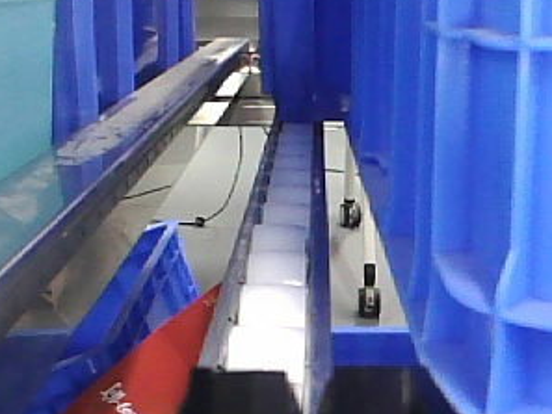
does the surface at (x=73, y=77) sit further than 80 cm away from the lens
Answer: no
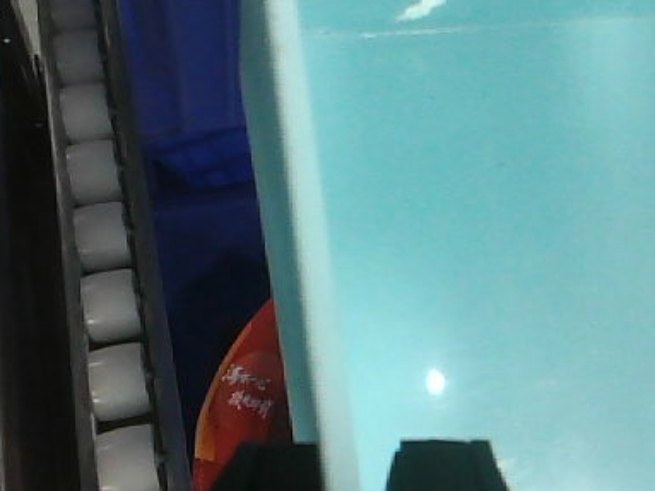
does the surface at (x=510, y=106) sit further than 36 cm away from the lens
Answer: no
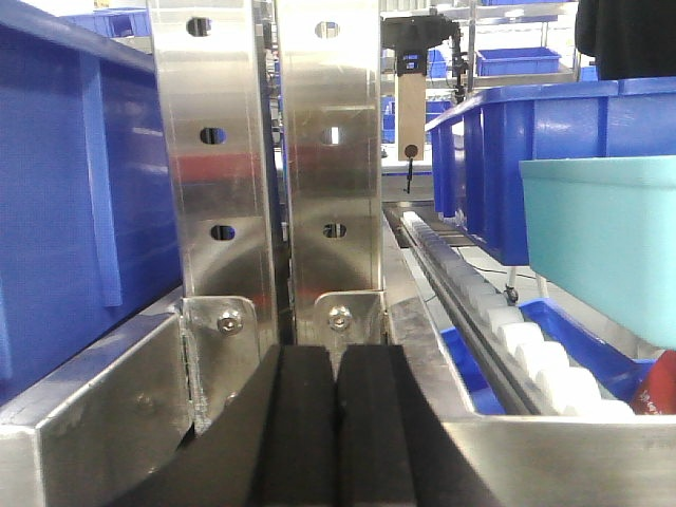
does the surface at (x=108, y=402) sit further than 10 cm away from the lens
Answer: yes
